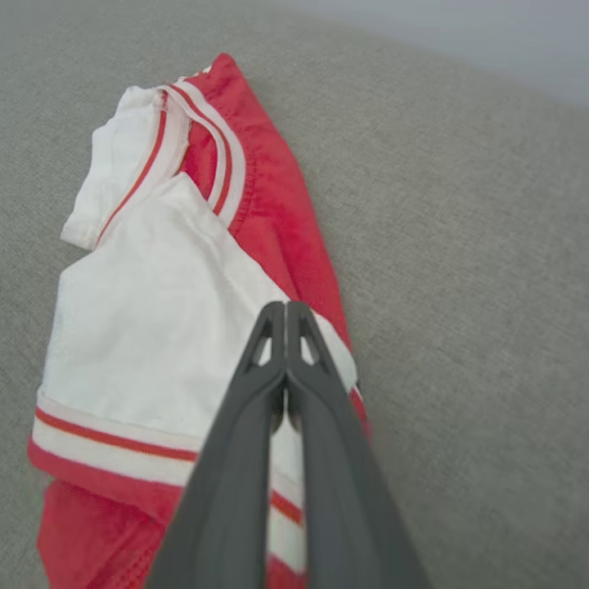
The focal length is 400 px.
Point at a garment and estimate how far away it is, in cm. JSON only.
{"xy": [190, 222], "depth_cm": 17.9}
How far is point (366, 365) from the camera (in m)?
0.177
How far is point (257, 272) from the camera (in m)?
0.167
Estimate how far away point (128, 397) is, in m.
0.148
